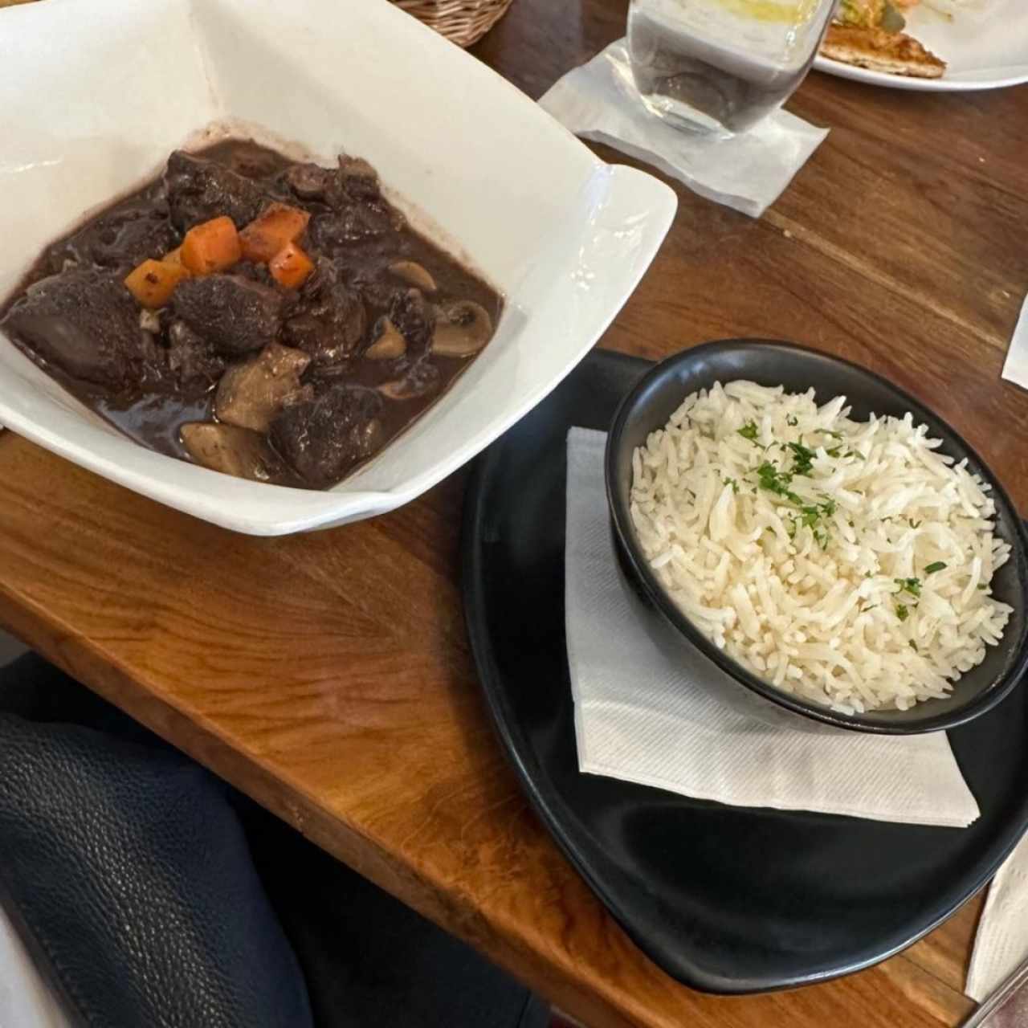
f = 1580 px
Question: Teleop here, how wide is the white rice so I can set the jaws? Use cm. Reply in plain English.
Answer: Best guess: 11.6 centimetres.

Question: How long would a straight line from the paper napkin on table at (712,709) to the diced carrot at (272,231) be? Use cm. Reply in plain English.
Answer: It comes to 21.2 centimetres.

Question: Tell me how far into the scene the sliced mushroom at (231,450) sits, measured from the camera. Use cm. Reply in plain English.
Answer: It's about 46.6 centimetres away.

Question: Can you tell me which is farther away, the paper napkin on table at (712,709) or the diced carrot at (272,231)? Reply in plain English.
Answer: The diced carrot is further.

